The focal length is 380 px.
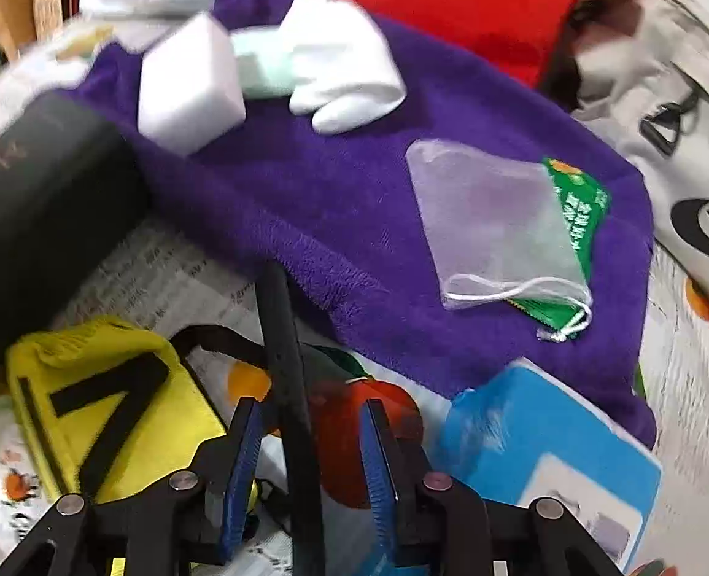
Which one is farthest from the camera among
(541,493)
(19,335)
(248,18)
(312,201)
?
(248,18)

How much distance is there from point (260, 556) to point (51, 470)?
3.35 inches

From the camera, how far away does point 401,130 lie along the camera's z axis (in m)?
0.215

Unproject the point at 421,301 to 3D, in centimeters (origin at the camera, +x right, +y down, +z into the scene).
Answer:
(3.0, 0.6, 16.6)

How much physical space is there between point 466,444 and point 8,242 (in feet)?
0.566

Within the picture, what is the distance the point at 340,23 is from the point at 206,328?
0.191m

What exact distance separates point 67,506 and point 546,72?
344mm

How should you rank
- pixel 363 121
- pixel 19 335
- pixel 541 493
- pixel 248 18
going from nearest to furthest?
pixel 541 493
pixel 19 335
pixel 363 121
pixel 248 18

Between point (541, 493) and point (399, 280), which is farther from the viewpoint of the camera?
point (399, 280)

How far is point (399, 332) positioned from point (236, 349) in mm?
63

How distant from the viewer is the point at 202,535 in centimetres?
5.5

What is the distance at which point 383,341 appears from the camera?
140 mm

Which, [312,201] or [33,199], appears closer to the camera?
[33,199]

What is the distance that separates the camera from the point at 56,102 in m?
0.118

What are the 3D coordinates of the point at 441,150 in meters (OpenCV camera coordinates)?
(0.051, -0.079, 0.204)

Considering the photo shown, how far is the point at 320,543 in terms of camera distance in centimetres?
10.9

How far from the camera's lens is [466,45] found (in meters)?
0.227

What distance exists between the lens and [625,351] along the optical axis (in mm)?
147

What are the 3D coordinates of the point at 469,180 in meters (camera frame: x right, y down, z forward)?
(0.064, -0.060, 0.198)

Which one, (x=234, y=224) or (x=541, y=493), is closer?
(x=541, y=493)

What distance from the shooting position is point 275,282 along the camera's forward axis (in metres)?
0.135

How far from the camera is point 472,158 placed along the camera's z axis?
0.674ft

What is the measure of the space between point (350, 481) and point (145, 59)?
0.249 meters
